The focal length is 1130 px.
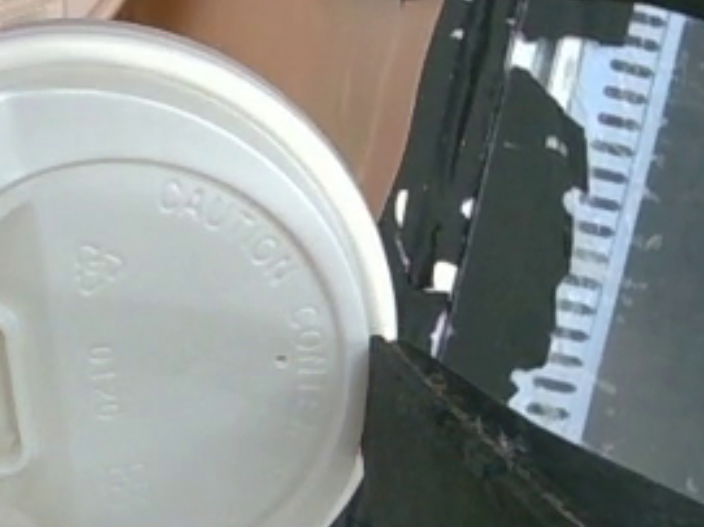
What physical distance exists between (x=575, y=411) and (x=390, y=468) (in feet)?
1.227

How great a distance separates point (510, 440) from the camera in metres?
0.108

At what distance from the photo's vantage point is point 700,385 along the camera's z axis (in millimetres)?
509

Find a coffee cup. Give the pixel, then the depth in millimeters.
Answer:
(89, 312), 140 millimeters

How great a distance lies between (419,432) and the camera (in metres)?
0.122

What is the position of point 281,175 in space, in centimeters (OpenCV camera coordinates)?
(-0.9, -1.1, 14.1)

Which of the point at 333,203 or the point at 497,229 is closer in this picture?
the point at 333,203

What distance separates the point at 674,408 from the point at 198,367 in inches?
15.49

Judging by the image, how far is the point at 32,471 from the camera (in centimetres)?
14.4

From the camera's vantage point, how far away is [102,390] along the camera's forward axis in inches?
5.64

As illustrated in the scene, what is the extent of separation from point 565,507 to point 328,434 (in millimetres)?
63

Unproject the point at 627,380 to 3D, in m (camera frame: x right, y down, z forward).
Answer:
(0.109, 0.047, 0.500)

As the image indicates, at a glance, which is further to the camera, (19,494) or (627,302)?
(627,302)

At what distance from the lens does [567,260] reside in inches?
19.16

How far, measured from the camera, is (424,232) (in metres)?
0.472

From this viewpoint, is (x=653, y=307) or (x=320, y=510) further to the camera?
(x=653, y=307)

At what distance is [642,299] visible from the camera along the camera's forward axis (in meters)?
0.499
